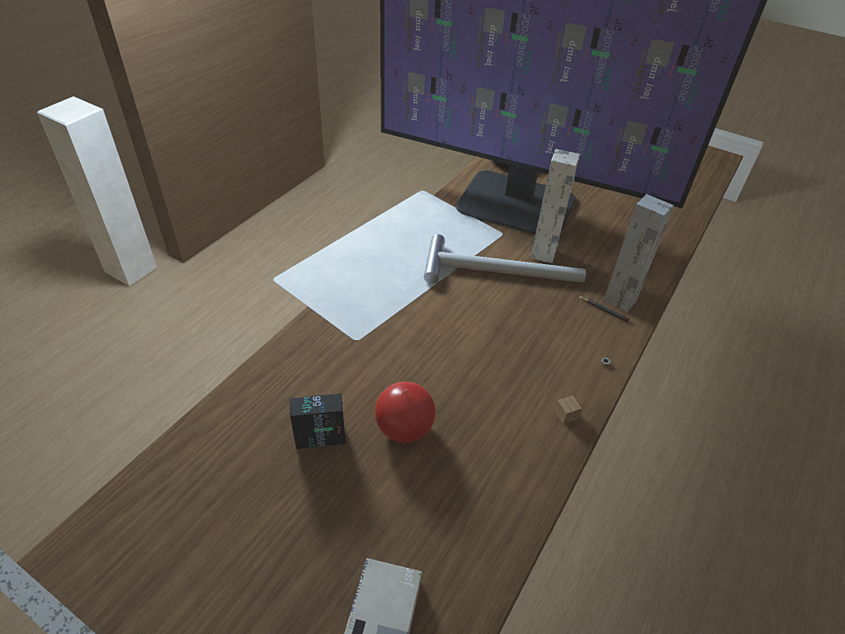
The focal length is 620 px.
Please tell me the depth of the box located at x=638, y=252 as seen from the camera. Reply in plain English. The camera depth at the box located at x=638, y=252 is 99.0 cm.
Next: pixel x=79, y=580 or pixel x=626, y=5, which is closer to the camera? Reply in plain English. Of the two, pixel x=79, y=580 and pixel x=626, y=5, the one nearest the camera is pixel x=79, y=580.
Say the depth of the monitor located at x=563, y=90. Reply in plain English. The monitor located at x=563, y=90 appears at a camera distance of 109.0 cm.
Depth estimate for the hammer located at x=493, y=265, please. Reply in plain English. The hammer located at x=493, y=265 is at a depth of 111.3 cm.
Give me the range from the camera to pixel x=222, y=621. Reply in plain English. In this image, the depth of pixel x=222, y=621 is roughly 69.0 cm.
Verify: pixel x=677, y=539 has smaller depth from the camera than pixel x=792, y=285. (yes/no) Yes
